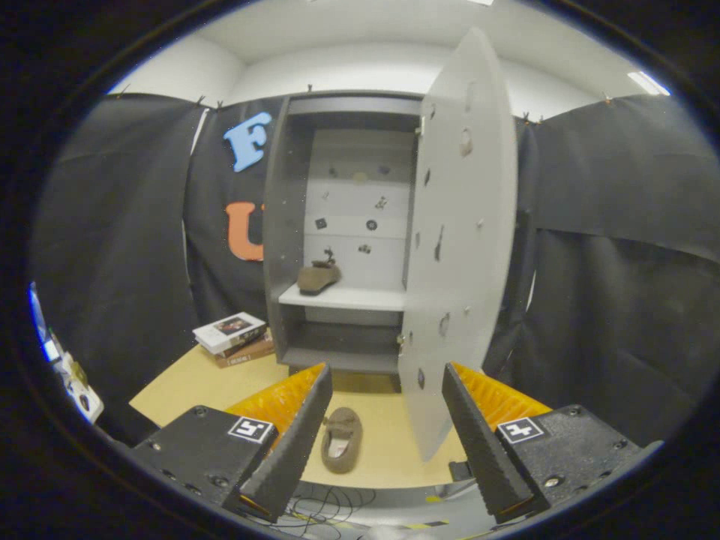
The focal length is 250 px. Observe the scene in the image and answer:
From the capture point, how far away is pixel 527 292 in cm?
50.0

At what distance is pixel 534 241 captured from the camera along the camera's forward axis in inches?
18.65

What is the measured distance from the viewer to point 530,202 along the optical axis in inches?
18.04

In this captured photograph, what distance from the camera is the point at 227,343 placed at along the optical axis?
300mm
